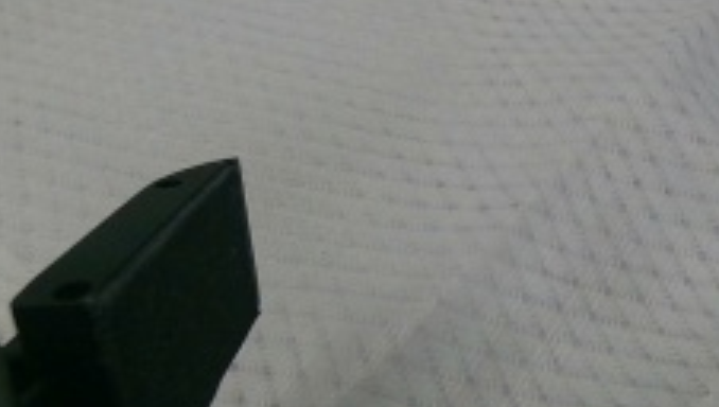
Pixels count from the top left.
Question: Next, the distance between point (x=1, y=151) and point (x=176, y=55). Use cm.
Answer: 5.0

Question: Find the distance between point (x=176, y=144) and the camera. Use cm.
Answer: 18.5

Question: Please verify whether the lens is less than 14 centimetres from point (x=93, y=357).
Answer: yes

